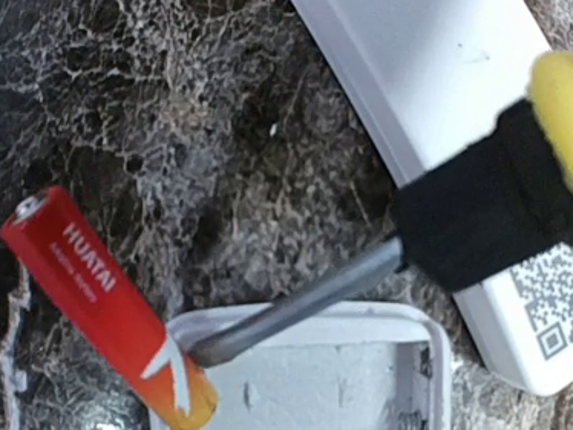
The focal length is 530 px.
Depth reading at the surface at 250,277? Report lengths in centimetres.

10.0 cm

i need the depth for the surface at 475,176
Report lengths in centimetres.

4.4 cm

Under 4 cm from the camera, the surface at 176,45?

no

